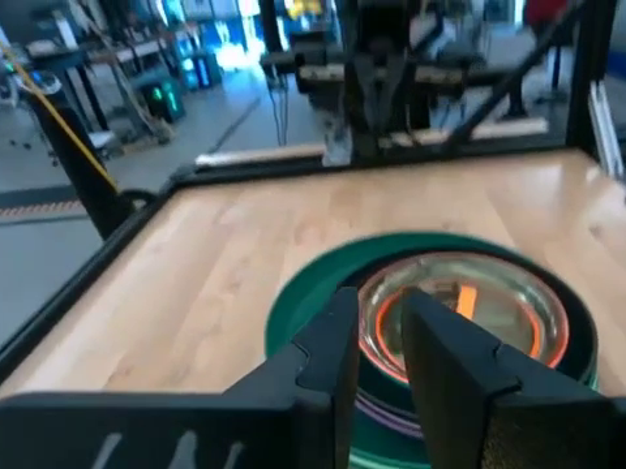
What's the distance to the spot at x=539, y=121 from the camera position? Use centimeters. Approximately 79.1 cm.
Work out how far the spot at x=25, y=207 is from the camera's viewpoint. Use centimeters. Estimated at 340.1 cm.
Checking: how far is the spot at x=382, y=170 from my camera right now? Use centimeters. It's about 74.3 cm away.
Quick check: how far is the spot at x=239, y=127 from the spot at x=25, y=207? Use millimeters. I get 2052 mm.
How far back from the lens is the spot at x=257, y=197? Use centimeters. 72.8 cm from the camera.
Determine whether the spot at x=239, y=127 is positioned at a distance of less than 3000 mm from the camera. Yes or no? no
